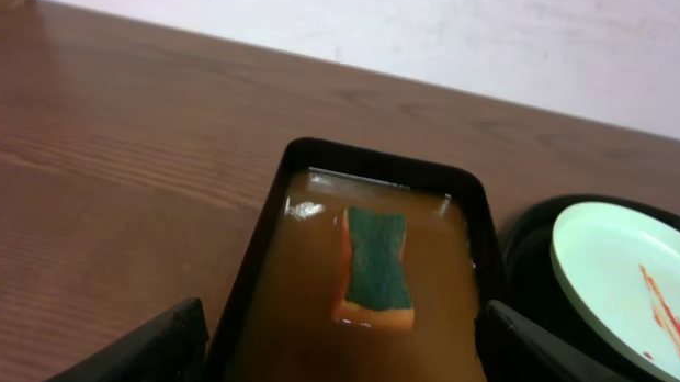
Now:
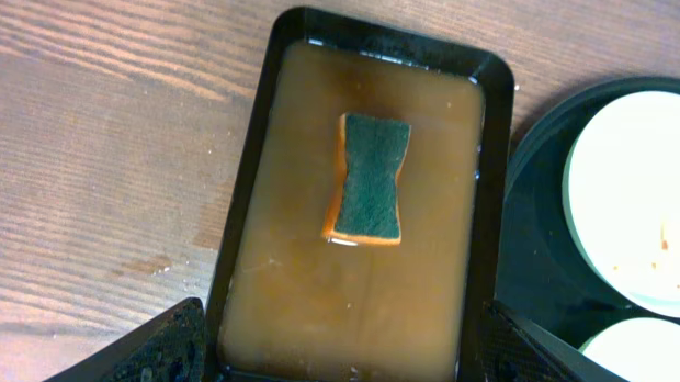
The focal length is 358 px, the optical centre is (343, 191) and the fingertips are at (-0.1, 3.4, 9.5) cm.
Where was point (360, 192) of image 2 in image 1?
[368, 267]
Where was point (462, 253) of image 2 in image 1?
[473, 332]
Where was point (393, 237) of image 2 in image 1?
[406, 307]
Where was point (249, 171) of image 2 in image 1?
[257, 255]
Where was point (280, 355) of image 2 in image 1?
out of view
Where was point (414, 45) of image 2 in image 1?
[398, 169]
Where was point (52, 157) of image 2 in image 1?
[58, 246]
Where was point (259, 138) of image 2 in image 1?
[268, 231]
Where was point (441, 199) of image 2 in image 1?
[445, 286]
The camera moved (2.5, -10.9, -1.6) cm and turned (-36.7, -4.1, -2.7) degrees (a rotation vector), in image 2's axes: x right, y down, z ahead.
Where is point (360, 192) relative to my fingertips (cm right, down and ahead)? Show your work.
Same point in image 1: (368, 267)
Lens distortion: small
Corrected for the turn = (368, 267) rotated by (36.7, 4.1, 2.7) degrees = (400, 28)
Parallax in y = 28 - 192 = -164 px
Pixels from centre = 28 - 191 = -163 px
Depth = (focal length * move down - pixels from centre * move ahead) / parallax = (358 * (-10.9) - (-163) * (-1.6)) / (-164) = (-3902.2 - 260.8) / (-164) = -4163 / (-164) = 25.4 cm
Right of the camera = (x - centre x) * depth / focal length = (360 - 343) * 25.4 / 358 = 1.2 cm
Down from the camera = (y - centre y) * depth / focal length = (192 - 191) * 25.4 / 358 = 0.1 cm
From the fingertips = (right, down, depth) - fingertips = (1.2, 0.1, 25.4) - (-0.1, 3.4, 9.5) = (1.3, -3.3, 15.9) cm
Would the fingertips close on that exact spot? no
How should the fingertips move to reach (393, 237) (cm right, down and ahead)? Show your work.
Same point in image 1: (406, 307)
Lens distortion: small
Corrected for the turn = (406, 307) rotated by (36.7, 4.1, 2.7) degrees = (434, 73)
Parallax in y = 73 - 237 = -164 px
Pixels from centre = 73 - 191 = -118 px
Depth = (focal length * move down - pixels from centre * move ahead) / parallax = (358 * (-10.9) - (-118) * (-1.6)) / (-164) = (-3902.2 - 188.8) / (-164) = -4091 / (-164) = 24.9 cm
Right of the camera = (x - centre x) * depth / focal length = (393 - 343) * 24.9 / 358 = 3.5 cm
Down from the camera = (y - centre y) * depth / focal length = (237 - 191) * 24.9 / 358 = 3.2 cm
From the fingertips = (right, down, depth) - fingertips = (3.5, 3.2, 24.9) - (-0.1, 3.4, 9.5) = (3.6, -0.2, 15.4) cm
Would the fingertips close on that exact spot? no
